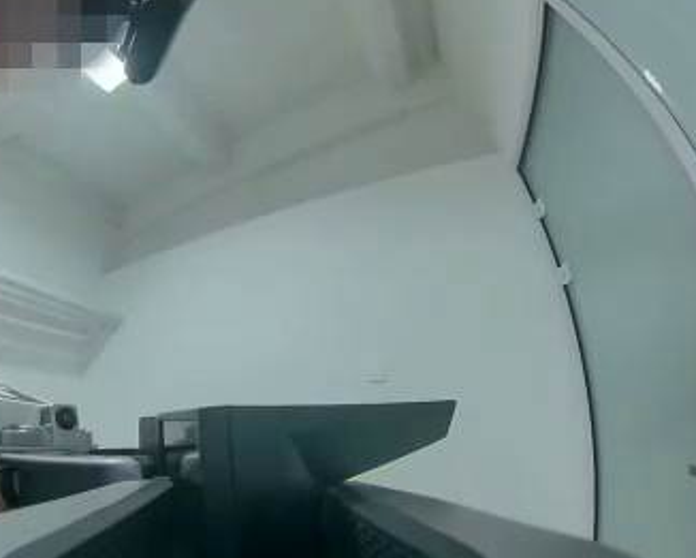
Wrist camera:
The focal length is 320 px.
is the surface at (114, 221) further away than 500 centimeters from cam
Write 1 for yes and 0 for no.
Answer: 0
